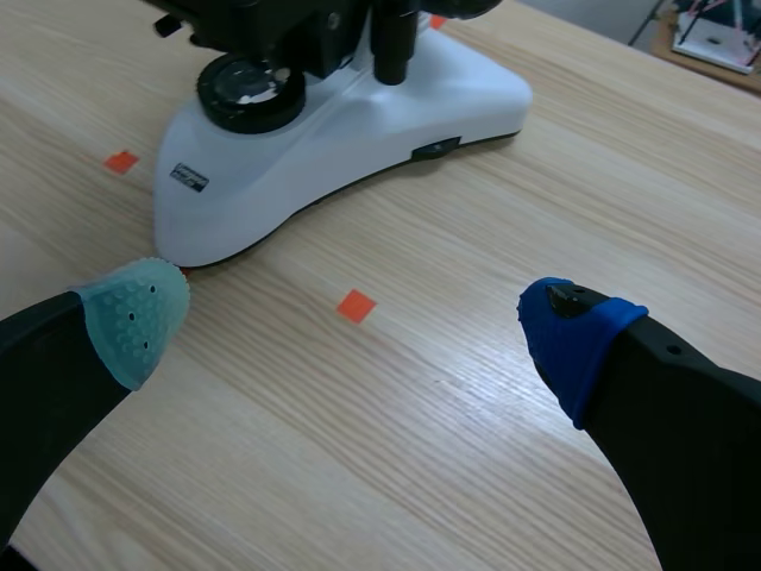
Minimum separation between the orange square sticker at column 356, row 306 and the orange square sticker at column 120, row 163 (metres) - 0.195 metres
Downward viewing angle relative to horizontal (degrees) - 61°
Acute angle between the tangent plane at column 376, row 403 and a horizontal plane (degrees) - 0°
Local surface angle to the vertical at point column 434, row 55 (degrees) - 78°
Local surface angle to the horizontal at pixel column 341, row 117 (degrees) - 37°
